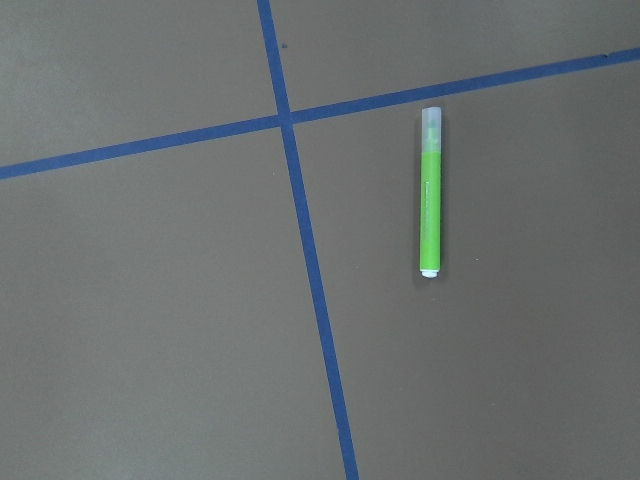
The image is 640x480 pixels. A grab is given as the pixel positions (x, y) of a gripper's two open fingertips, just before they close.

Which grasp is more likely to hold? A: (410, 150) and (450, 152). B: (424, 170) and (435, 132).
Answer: A

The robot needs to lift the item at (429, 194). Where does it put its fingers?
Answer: [[406, 192], [451, 193]]

